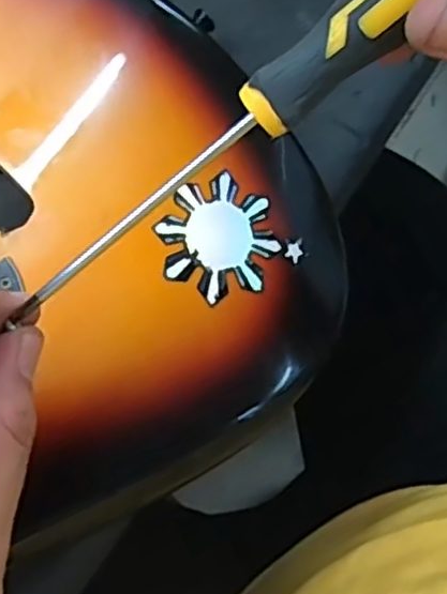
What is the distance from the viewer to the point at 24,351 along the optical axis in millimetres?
220

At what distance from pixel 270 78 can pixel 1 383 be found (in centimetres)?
11.6

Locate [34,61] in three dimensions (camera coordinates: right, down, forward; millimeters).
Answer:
(-89, -112, 323)

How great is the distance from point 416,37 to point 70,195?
0.18 m

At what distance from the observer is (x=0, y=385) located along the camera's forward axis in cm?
21.0

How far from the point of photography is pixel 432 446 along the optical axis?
1.742ft

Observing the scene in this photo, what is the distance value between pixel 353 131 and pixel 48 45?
15.9 cm

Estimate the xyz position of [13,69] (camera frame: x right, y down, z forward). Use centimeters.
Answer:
(-9.9, -10.8, 32.2)

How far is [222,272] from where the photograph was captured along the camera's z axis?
29.7 cm

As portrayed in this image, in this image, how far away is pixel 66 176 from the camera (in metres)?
0.31

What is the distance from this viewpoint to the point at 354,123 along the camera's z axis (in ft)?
1.19

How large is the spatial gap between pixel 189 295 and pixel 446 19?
0.16 m

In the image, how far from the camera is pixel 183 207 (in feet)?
0.99

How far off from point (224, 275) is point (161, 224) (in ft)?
0.11

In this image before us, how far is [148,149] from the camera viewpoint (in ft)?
1.03

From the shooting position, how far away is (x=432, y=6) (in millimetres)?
158

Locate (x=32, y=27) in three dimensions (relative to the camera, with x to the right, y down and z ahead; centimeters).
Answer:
(-9.2, -13.1, 32.8)
